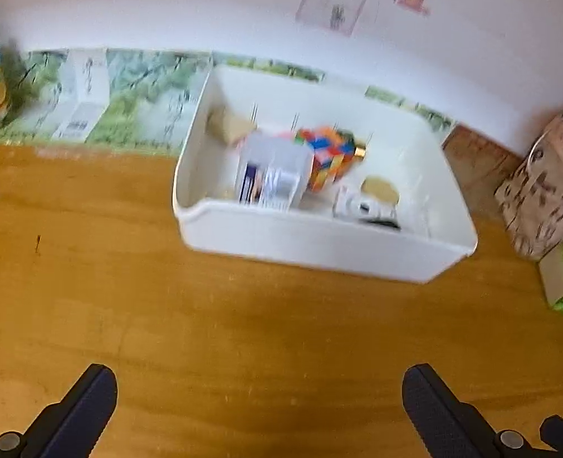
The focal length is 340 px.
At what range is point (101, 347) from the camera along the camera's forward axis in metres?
0.253

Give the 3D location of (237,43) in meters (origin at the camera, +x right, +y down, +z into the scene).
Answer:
(-0.052, -0.245, 0.399)

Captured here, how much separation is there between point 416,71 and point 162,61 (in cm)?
34.6

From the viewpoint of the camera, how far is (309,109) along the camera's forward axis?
0.465m

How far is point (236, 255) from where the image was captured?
34.5 cm

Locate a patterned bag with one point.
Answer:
(551,198)

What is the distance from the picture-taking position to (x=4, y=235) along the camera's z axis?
0.946 feet

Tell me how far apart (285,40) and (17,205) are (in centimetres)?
38.9

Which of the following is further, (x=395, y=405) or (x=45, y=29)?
(x=45, y=29)

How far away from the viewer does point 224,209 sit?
276mm

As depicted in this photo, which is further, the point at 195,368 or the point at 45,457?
the point at 195,368

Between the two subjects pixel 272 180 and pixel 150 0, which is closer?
pixel 272 180

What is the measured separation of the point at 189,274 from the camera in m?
0.320

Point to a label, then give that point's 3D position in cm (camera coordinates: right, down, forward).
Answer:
(269, 175), at (-0.9, -4.4, 27.9)

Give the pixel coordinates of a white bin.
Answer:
[328, 239]

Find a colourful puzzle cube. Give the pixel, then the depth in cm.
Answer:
(331, 156), 39.2 cm

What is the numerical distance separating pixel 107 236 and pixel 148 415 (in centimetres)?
18.7

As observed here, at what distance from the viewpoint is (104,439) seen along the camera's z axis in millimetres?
207

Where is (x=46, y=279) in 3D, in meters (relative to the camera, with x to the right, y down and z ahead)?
(-0.230, 0.044, 0.275)

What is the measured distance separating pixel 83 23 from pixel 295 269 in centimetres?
43.4

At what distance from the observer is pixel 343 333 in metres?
0.321
